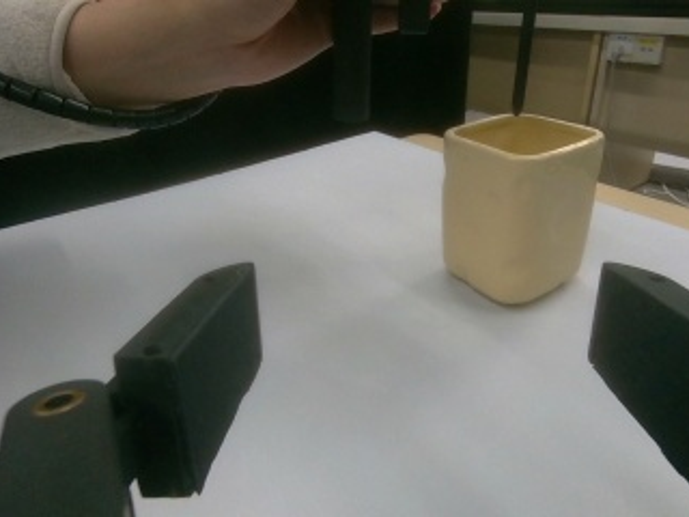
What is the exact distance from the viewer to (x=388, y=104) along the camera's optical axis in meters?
1.19

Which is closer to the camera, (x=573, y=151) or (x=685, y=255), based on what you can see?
(x=573, y=151)

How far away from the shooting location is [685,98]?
1.30 metres

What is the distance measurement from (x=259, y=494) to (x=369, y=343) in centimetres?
11.3

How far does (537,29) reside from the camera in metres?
1.56

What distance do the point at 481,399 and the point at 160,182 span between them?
2.833 ft

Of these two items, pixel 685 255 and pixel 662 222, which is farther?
pixel 662 222

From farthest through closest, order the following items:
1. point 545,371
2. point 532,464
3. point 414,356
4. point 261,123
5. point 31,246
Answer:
point 261,123 → point 31,246 → point 414,356 → point 545,371 → point 532,464

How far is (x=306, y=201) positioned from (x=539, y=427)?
341 mm

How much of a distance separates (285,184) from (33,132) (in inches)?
10.73

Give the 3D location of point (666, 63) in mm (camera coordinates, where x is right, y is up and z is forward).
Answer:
(953, 578, 1304)

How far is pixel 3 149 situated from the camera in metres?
0.33

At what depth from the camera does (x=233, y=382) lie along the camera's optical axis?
86mm

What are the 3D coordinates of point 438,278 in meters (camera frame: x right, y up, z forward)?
(0.073, -0.016, 0.359)

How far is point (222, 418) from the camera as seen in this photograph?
81 mm

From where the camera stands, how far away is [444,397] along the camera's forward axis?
0.26 m

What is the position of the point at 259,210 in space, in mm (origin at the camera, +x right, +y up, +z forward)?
(-87, 50, 497)

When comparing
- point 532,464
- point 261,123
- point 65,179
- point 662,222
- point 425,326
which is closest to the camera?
point 532,464

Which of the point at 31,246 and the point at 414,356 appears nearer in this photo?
the point at 414,356

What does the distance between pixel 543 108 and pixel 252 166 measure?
1.41m

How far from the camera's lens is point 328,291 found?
0.36 m

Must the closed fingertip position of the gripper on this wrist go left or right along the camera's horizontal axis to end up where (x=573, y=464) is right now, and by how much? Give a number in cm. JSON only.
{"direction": "right", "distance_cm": 9.0}

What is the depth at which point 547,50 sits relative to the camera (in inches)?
61.26

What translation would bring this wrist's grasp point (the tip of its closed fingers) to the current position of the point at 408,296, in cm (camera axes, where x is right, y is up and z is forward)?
(2.9, -2.1, 23.1)

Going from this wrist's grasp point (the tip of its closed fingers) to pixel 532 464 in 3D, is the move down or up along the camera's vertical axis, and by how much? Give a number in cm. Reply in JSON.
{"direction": "down", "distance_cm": 9.1}

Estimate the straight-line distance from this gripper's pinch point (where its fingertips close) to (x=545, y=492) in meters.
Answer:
0.15

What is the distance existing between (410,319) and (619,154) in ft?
5.33
